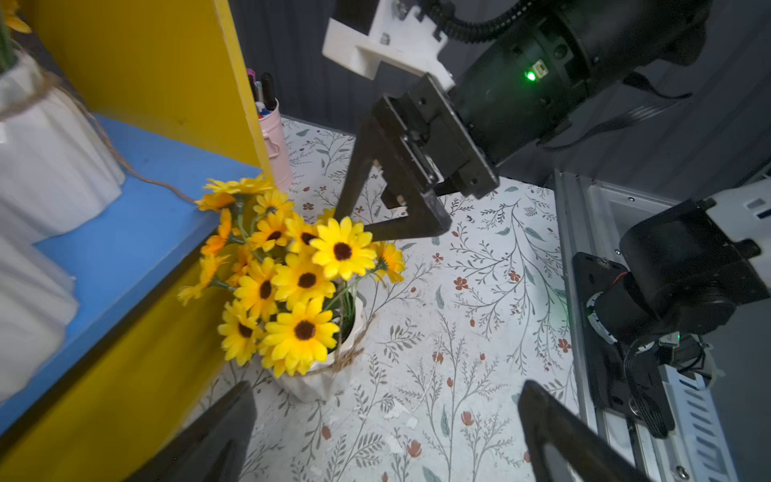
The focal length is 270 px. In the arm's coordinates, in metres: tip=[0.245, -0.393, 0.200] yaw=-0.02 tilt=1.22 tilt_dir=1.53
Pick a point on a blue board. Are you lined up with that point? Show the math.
Blue board: pixel (127, 248)
Spot straight below the gripper: (369, 463)
Offset right in the image ~ -0.161 m
Offset up in the image ~ 0.084 m
Image right, in the arm's axes = (cos(yaw), sin(yaw)) = (cos(-0.02), sin(-0.02)) = (1.000, -0.020)
Image up, in the arm's axes = (-sin(yaw), cos(yaw)) = (0.020, 1.000)
Move = offset right * image right + offset up * image up = -0.161 * (1.000, -0.020) + 0.084 * (0.020, 1.000) = (-0.159, 0.087) m
New position = tip + move = (0.245, -0.393) + (-0.159, 0.087) = (0.086, -0.306) m
Length of the move = sqrt((-0.159)**2 + 0.087**2) = 0.181 m
Lined up (within 0.02 m)? 0.181 >= 0.02, so no
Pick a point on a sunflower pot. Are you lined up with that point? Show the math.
Sunflower pot: pixel (314, 385)
Spot straight below the gripper: (369, 463)
Offset right in the image ~ -0.048 m
Offset up in the image ~ 0.042 m
Image right, in the arm's axes = (cos(yaw), sin(yaw)) = (cos(-0.02), sin(-0.02)) = (1.000, -0.020)
Image up, in the arm's axes = (-sin(yaw), cos(yaw)) = (0.020, 1.000)
Move = offset right * image right + offset up * image up = -0.048 * (1.000, -0.020) + 0.042 * (0.020, 1.000) = (-0.047, 0.043) m
New position = tip + move = (0.245, -0.393) + (-0.047, 0.043) = (0.198, -0.350) m
Length of the move = sqrt((-0.047)**2 + 0.043**2) = 0.064 m
Lined up (within 0.02 m)? 0.064 >= 0.02, so no
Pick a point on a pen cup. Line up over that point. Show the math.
Pen cup: pixel (271, 127)
Spot straight below the gripper: (369, 463)
Offset right in the image ~ -0.145 m
Offset up in the image ~ 0.316 m
Image right, in the arm's axes = (cos(yaw), sin(yaw)) = (cos(-0.02), sin(-0.02)) = (1.000, -0.020)
Image up, in the arm's axes = (-sin(yaw), cos(yaw)) = (0.020, 1.000)
Move = offset right * image right + offset up * image up = -0.145 * (1.000, -0.020) + 0.316 * (0.020, 1.000) = (-0.139, 0.319) m
New position = tip + move = (0.245, -0.393) + (-0.139, 0.319) = (0.106, -0.074) m
Length of the move = sqrt((-0.139)**2 + 0.319**2) = 0.348 m
Lined up before the move (within 0.02 m)? 0.348 >= 0.02, so no
